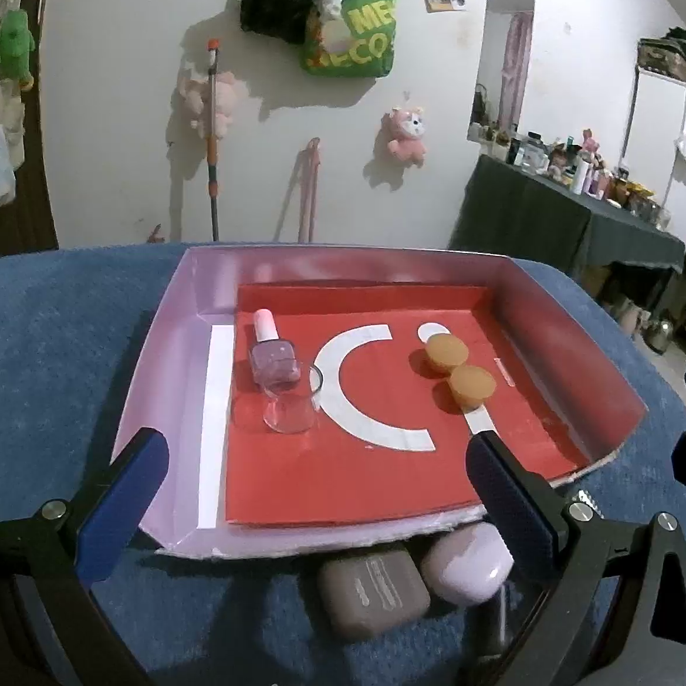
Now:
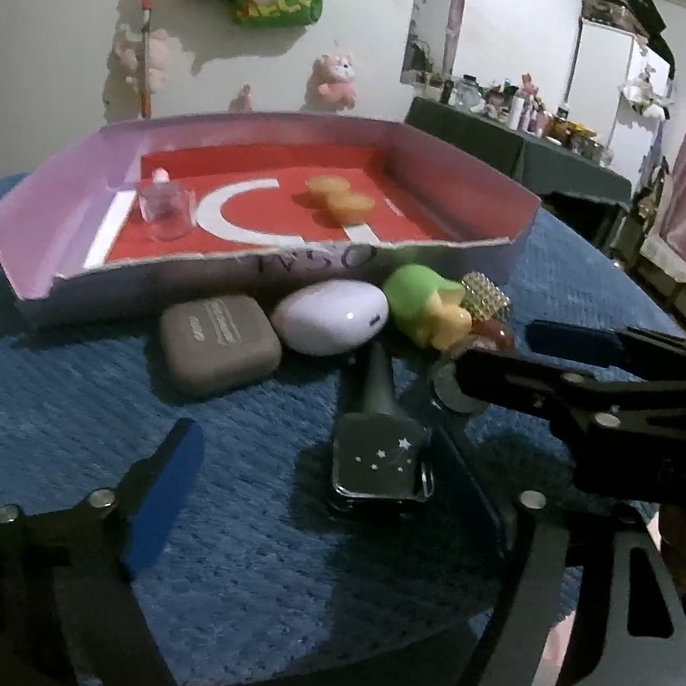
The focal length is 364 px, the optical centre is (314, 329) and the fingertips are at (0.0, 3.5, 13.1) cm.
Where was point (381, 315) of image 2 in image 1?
[510, 564]
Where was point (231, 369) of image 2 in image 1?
[391, 625]
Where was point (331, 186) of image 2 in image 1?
[449, 358]
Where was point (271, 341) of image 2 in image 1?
[423, 596]
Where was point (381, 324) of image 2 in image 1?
[509, 570]
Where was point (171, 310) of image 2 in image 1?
[331, 566]
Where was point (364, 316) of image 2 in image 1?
[502, 572]
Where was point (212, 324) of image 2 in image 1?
[374, 587]
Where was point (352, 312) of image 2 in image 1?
[494, 571]
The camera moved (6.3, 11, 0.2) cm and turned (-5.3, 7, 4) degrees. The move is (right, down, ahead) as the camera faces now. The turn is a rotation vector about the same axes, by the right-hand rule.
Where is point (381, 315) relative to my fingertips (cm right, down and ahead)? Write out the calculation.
Same point in image 1: (510, 564)
Lens distortion: too large to triangulate
Depth ~ 15.9 cm
Right of the camera = (x - centre x) * depth / focal length = (381 - 314) * 15.9 / 364 = 2.9 cm
Down from the camera = (y - centre y) * depth / focal length = (315 - 329) * 15.9 / 364 = -0.6 cm
From the fingertips = (right, down, depth) - fingertips = (2.9, -0.6, 15.9) - (0.0, 3.5, 13.1) = (2.9, -4.1, 2.8) cm
Between the fingers? no
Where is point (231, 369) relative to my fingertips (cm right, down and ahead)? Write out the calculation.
Same point in image 1: (391, 625)
Lens distortion: too large to triangulate
Depth ~ 14.0 cm
Right of the camera = (x - centre x) * depth / focal length = (231 - 314) * 14.0 / 364 = -3.2 cm
Down from the camera = (y - centre y) * depth / focal length = (369 - 329) * 14.0 / 364 = 1.5 cm
From the fingertips = (right, down, depth) - fingertips = (-3.2, 1.5, 14.0) - (0.0, 3.5, 13.1) = (-3.2, -2.0, 0.9) cm
Between the fingers? maybe
